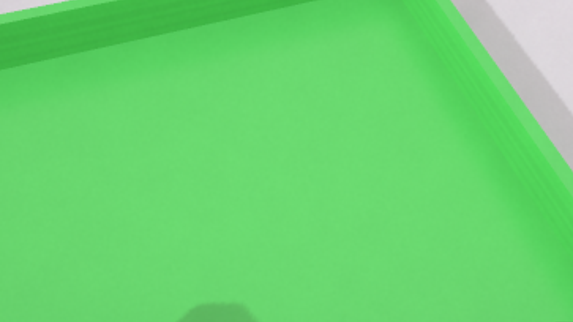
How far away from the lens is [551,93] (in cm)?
18.1

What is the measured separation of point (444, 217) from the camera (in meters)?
0.155

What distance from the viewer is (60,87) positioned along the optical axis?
0.597 ft

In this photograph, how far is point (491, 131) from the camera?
16.8 centimetres

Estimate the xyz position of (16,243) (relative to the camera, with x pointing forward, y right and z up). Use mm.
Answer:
(155, -56, -17)

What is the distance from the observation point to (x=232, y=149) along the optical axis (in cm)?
16.9

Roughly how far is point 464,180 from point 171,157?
6.8 centimetres

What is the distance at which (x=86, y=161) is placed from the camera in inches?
6.59

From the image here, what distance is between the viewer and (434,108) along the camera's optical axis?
17.5cm

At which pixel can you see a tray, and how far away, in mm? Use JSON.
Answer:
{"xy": [240, 209], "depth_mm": 158}

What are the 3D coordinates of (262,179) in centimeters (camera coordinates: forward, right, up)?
(16.3, -0.5, -0.4)

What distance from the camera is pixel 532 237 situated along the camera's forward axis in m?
0.151
